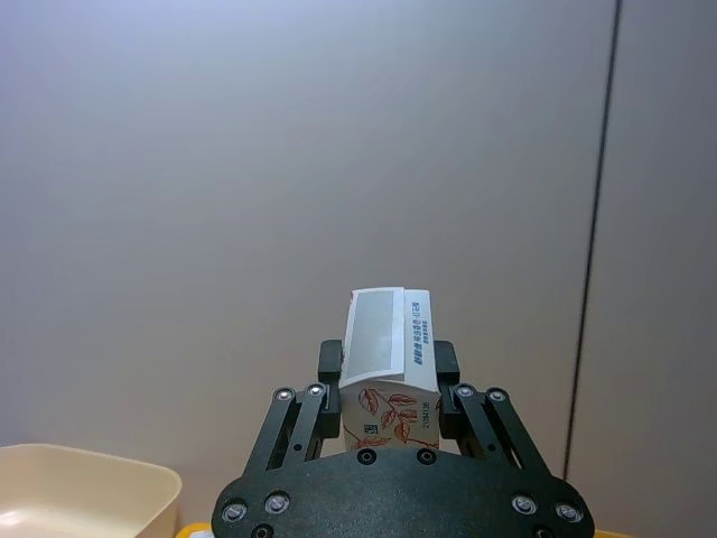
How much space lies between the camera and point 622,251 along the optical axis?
1.320 ft

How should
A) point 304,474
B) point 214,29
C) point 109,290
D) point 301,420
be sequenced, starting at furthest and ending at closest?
point 109,290
point 214,29
point 301,420
point 304,474

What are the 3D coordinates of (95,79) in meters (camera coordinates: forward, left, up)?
(0.489, 0.297, 0.213)

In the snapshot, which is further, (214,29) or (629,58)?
(214,29)

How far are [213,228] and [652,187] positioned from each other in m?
0.430

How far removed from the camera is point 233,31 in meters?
0.457

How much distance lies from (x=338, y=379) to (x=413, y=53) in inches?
14.67

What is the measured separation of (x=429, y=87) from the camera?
1.394ft

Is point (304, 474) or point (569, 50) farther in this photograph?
point (569, 50)

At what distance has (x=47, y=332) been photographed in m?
0.513

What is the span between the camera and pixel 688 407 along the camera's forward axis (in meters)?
0.398

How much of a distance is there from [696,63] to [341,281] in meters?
0.375

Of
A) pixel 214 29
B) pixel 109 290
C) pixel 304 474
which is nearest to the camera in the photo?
pixel 304 474

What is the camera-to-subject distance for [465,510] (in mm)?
105

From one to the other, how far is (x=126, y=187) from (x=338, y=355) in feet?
1.417

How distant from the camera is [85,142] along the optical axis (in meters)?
0.495

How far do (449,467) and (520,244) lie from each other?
336mm

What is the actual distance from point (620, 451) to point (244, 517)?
16.70 inches

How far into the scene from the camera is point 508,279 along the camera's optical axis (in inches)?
16.58

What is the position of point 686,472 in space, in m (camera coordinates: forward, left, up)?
(0.402, -0.300, -0.187)

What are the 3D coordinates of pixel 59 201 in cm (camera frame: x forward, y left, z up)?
(50.3, 34.7, 7.8)

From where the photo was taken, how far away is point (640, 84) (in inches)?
15.46

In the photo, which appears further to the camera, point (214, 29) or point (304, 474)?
point (214, 29)
